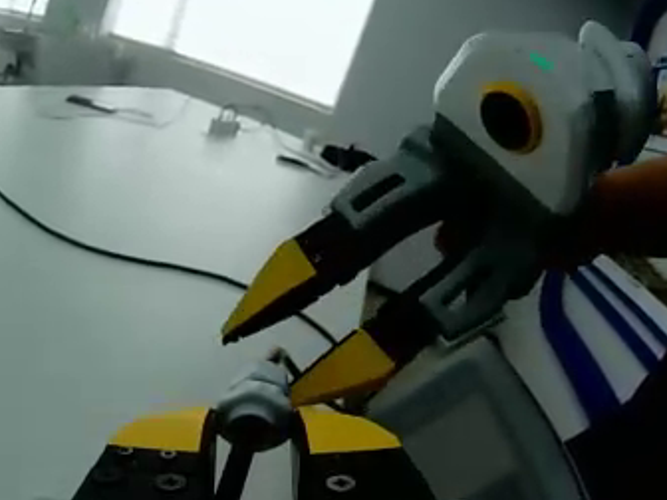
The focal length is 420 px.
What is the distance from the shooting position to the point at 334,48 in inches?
90.58

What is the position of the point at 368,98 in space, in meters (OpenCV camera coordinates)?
(0.222, -0.865, 2.315)

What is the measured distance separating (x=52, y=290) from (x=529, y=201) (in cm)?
43.2

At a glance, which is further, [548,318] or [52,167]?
[548,318]

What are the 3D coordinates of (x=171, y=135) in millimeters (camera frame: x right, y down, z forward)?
(-467, -335, 1131)

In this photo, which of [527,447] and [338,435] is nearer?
[338,435]

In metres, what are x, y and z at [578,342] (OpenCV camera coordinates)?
(1.189, 0.447, 1.734)

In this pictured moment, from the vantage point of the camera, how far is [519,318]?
7.631ft

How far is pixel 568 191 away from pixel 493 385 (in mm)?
210

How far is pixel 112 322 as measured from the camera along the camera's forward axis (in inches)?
14.86

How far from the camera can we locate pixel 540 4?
194.4 cm

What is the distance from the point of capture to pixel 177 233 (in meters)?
0.616

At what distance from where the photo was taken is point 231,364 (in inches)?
16.21

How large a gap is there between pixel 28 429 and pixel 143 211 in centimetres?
45.8

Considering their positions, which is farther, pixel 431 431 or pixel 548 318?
pixel 548 318

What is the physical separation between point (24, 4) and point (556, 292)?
448.7 centimetres

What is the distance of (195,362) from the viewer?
15.34 inches

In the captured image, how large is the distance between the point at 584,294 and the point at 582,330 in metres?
0.178

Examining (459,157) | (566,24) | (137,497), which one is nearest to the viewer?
(137,497)

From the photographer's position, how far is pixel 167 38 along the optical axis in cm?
244.3

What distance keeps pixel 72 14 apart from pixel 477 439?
3.530m

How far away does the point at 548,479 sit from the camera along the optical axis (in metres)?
0.213

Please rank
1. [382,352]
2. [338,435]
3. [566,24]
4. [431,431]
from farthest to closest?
1. [566,24]
2. [431,431]
3. [382,352]
4. [338,435]
